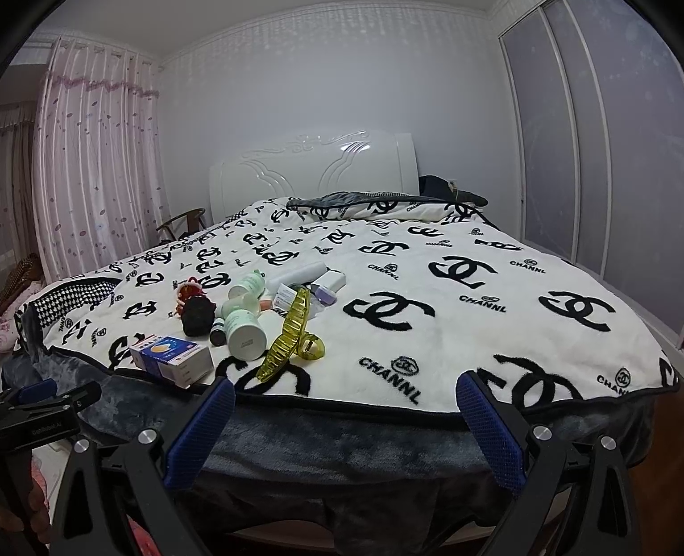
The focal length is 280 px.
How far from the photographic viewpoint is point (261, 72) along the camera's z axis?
1913 millimetres

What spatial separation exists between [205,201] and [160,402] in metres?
2.503

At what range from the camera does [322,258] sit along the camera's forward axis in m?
0.610

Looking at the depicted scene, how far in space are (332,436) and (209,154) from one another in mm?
2638

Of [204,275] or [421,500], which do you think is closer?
[421,500]

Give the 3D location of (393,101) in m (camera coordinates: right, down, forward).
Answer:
(0.425, -1.519, 1.961)

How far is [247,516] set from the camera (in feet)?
0.794

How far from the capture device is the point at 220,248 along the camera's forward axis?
93.8cm

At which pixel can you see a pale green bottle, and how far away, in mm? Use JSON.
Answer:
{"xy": [245, 331], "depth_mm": 290}

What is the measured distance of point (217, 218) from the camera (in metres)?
2.262

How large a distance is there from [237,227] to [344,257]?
69.2 cm

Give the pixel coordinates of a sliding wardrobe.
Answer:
(611, 171)

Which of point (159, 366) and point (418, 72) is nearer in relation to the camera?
point (159, 366)

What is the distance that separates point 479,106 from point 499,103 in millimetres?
240

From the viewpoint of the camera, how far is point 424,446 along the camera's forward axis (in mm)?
178

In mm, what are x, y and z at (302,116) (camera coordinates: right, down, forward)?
(-335, -1394, 2047)

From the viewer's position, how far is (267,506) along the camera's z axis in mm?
215

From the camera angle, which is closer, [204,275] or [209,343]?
[209,343]

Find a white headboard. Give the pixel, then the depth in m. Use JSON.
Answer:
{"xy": [312, 171], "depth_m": 2.100}

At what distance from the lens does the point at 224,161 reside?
7.039ft
